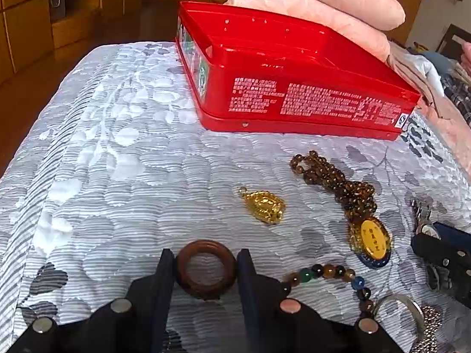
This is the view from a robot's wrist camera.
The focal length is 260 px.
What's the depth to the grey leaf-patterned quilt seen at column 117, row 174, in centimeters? 16 centimeters.
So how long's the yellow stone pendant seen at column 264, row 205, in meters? 0.03 meters.
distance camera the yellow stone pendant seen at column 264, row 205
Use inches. 6 inches.
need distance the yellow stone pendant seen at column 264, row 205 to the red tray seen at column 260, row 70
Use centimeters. 9 centimeters.
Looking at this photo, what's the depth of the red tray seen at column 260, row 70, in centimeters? 17 centimeters.
